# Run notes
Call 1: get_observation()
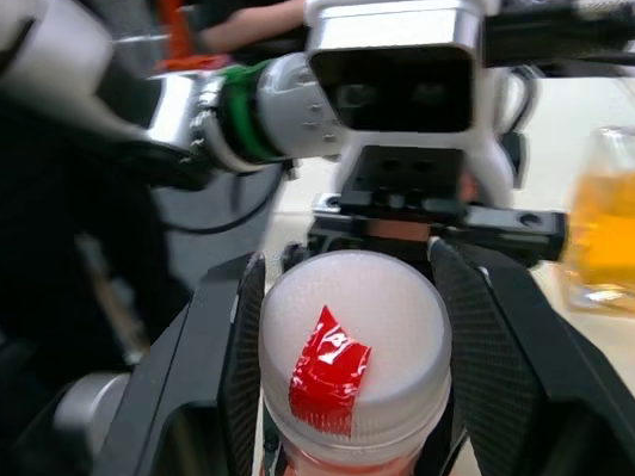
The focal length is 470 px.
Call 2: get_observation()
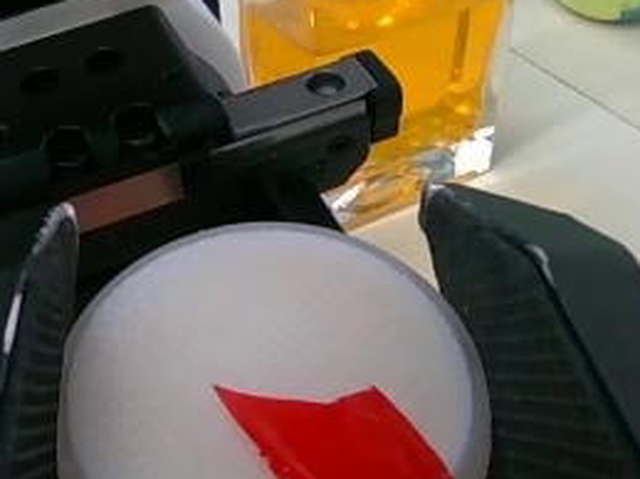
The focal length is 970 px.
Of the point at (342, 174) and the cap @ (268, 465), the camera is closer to the cap @ (268, 465).
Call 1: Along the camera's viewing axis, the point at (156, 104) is 282 millimetres out.
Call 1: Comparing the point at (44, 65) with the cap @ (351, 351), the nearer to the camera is the cap @ (351, 351).
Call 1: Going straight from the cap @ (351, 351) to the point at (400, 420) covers 15 millimetres.
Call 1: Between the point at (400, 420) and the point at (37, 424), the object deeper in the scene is the point at (37, 424).
